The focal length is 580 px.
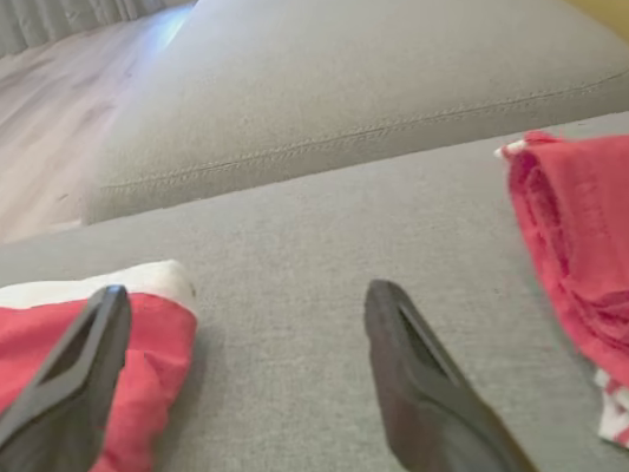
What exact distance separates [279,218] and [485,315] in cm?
13.9

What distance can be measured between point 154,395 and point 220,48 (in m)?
0.640

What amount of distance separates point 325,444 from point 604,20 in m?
0.636

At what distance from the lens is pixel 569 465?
17.1 centimetres

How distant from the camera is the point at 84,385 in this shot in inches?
3.20

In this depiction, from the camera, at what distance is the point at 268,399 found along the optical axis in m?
0.206

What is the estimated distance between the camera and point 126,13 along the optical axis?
3486 mm

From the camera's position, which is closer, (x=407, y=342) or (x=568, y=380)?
(x=407, y=342)

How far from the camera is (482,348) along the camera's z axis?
21.2cm

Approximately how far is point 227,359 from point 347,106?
35.8 cm

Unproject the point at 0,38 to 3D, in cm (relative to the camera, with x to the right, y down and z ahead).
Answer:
(-200.0, -127.0, 351.9)

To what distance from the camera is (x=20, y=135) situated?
194.1 centimetres

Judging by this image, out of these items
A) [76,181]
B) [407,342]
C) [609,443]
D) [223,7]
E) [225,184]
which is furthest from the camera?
[76,181]

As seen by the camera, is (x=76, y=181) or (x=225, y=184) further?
(x=76, y=181)

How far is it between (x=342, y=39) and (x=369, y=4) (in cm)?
15.1

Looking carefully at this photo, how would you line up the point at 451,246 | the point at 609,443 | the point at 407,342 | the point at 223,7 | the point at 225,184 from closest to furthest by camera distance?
1. the point at 407,342
2. the point at 609,443
3. the point at 451,246
4. the point at 225,184
5. the point at 223,7

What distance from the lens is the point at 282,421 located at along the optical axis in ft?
0.646

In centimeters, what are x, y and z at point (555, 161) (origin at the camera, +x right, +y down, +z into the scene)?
(8.4, -2.6, 21.7)

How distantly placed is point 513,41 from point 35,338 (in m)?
0.516

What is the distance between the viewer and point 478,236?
0.891 feet

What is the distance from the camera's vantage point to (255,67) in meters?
0.643

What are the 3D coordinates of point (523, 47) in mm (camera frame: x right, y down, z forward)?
(187, -170, 558)

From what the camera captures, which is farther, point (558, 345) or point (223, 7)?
point (223, 7)
